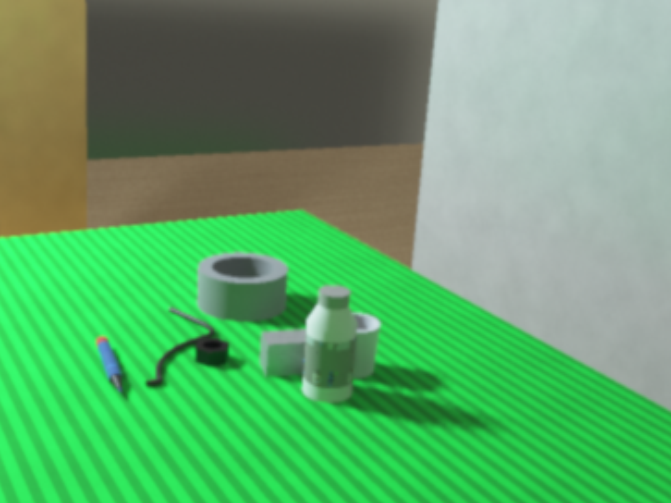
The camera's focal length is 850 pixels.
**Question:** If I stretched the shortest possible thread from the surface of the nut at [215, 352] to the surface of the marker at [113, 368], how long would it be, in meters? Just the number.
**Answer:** 0.077

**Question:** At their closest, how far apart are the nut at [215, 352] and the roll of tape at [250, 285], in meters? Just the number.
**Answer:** 0.086

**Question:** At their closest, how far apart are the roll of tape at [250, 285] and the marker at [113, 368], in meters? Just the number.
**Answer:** 0.135

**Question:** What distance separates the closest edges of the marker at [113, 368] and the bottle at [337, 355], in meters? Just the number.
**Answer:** 0.172

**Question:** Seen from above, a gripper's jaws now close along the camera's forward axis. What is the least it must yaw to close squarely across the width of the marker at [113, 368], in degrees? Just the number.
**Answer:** 67

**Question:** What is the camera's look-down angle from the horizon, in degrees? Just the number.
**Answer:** 18

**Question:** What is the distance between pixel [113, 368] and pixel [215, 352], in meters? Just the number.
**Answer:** 0.102

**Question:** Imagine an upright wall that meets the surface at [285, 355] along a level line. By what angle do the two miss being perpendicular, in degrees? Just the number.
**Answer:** 90

